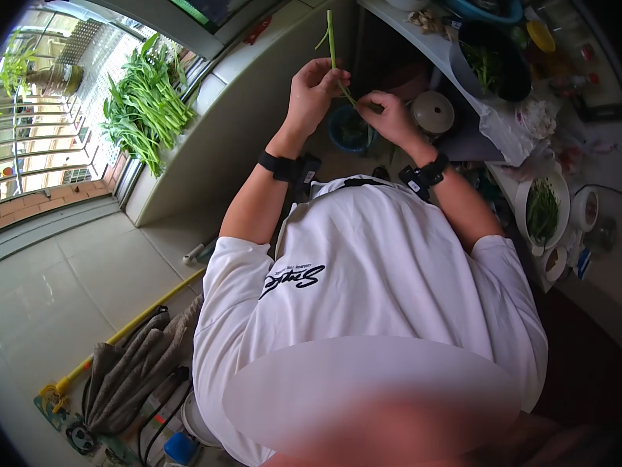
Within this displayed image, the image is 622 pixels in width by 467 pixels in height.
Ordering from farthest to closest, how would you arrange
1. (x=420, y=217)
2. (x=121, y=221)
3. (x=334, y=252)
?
(x=121, y=221)
(x=420, y=217)
(x=334, y=252)

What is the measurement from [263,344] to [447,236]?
25.3 centimetres

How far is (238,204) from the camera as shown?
352mm

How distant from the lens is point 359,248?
279mm

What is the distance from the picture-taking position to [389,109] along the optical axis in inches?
13.42

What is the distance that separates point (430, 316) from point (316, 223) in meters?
0.20

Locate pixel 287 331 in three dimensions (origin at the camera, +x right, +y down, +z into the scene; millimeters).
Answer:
(-22, 91, 209)

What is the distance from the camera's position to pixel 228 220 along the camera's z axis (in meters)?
0.36

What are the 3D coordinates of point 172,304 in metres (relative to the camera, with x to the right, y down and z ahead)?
(-0.354, 0.181, 0.516)

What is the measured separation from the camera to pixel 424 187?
38.9cm

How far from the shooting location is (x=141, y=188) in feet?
1.80

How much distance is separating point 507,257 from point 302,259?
0.30 metres

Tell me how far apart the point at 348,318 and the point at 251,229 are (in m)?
0.21

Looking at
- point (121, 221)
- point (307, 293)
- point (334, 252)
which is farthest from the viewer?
point (121, 221)

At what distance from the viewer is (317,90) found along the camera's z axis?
1.000ft

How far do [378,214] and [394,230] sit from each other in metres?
0.04

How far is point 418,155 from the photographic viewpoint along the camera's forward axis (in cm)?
35.1

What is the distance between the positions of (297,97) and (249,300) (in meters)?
0.29

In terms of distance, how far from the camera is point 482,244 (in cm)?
30.0

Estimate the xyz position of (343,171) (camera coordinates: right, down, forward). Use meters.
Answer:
(0.181, -0.344, 1.295)

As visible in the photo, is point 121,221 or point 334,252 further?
point 121,221
